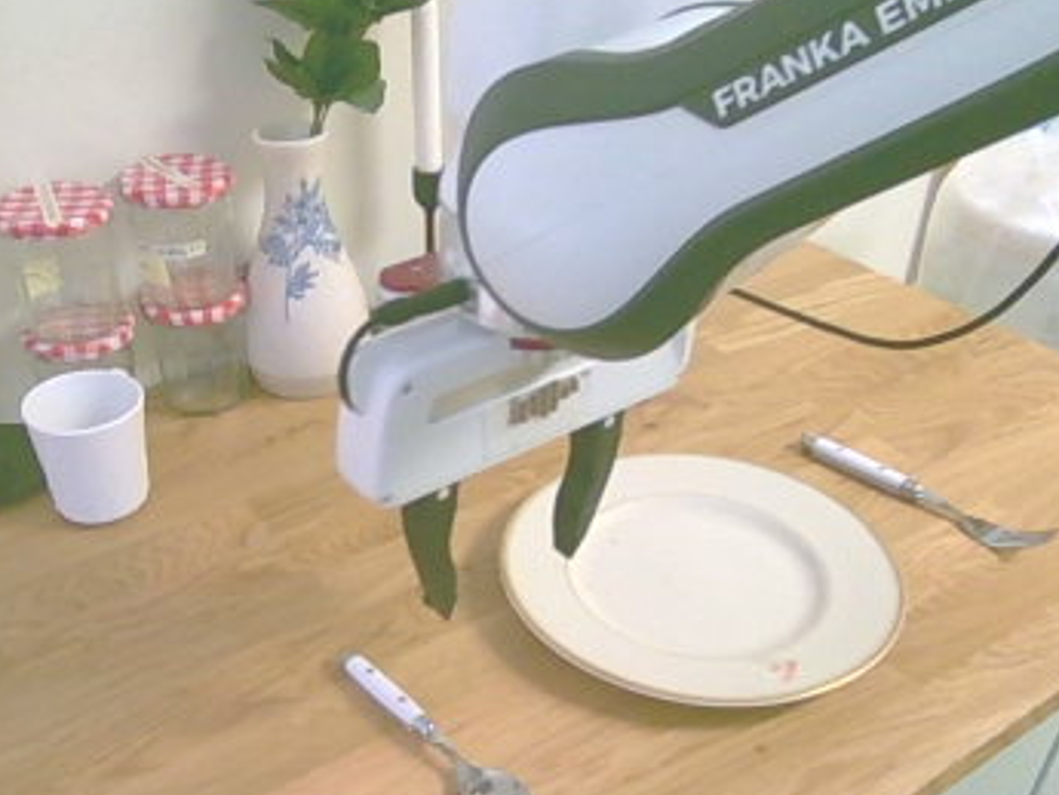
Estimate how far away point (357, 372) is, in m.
0.521
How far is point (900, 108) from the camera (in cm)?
31.2
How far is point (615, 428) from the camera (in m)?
0.635
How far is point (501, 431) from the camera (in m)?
0.573
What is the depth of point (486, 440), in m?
0.570
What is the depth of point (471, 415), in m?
0.555
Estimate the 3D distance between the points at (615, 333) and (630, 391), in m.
0.231
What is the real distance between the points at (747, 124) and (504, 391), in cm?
23.7
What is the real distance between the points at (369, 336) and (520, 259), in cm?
14.2
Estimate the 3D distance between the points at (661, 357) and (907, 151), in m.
0.298
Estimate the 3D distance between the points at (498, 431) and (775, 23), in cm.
27.3
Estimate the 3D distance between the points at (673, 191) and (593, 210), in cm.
2.4
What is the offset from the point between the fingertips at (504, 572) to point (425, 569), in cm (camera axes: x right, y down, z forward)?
-4.4, -0.3, -3.2
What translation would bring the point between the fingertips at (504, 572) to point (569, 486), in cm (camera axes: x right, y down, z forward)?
3.4, -4.7, -0.8
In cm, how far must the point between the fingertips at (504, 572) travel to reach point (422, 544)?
6.7
